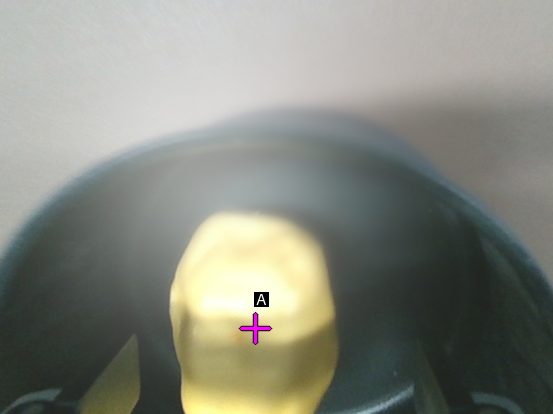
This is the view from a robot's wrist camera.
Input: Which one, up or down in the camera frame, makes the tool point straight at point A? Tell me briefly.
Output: Should be up.
